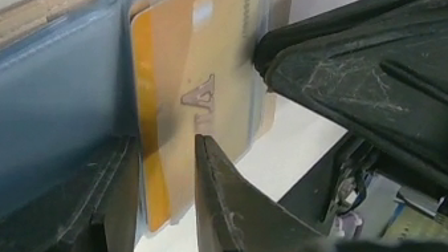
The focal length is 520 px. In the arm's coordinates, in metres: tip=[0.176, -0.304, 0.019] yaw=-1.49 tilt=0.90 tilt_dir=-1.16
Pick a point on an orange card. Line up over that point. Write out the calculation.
Orange card: at (199, 68)
Going straight down, the gripper lands at: (150, 131)
Gap right in the picture ≈ 0.021 m
Gap up in the picture ≈ 0.011 m
Picture right, in the arm's axes = (cos(yaw), sin(yaw)) = (cos(-1.49), sin(-1.49)) = (0.081, -0.997)
Picture up, in the arm's axes = (-sin(yaw), cos(yaw)) = (0.997, 0.081)
Move = gap right · picture right + gap up · picture up = 0.021 · (0.081, -0.997) + 0.011 · (0.997, 0.081) = (0.013, -0.020) m
Target = tip + move = (0.176, -0.304) + (0.013, -0.020) = (0.189, -0.324) m
Length of the move = √(0.013² + (-0.020)²) = 0.024 m
Lined up to begin with (within 0.02 m)? 0.024 ≥ 0.02, so no
